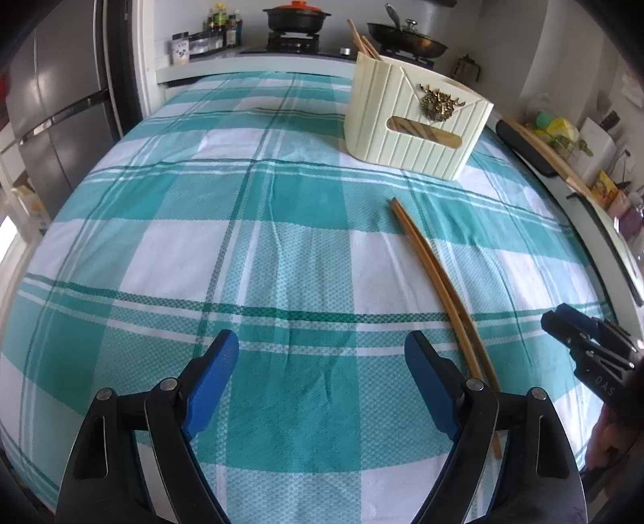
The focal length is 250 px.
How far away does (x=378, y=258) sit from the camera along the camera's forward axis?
0.191 m

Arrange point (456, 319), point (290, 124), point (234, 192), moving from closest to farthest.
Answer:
point (456, 319) → point (234, 192) → point (290, 124)

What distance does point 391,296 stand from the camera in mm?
171

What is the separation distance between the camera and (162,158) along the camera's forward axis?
0.242 m

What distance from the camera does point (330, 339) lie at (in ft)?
0.485

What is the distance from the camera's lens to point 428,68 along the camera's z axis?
2.137ft

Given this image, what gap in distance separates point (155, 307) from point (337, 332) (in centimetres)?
12.3

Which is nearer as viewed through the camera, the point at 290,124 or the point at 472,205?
the point at 472,205

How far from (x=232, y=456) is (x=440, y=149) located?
1.118ft

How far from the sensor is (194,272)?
6.36 inches

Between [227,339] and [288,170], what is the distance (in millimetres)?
192

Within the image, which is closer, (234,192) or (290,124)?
(234,192)

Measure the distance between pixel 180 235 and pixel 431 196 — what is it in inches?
10.09

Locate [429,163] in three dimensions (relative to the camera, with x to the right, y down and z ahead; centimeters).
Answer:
(13.4, -12.7, 26.6)

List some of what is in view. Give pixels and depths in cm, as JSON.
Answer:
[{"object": "holder", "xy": [415, 121], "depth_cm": 22.4}, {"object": "chopsticks", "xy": [444, 287], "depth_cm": 17.5}, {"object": "checked cloth", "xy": [250, 258], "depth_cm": 17.5}]

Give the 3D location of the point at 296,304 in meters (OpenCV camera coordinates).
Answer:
(-0.015, 0.024, 0.159)

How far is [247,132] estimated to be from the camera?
0.289 meters

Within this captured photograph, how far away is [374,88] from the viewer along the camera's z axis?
0.203m
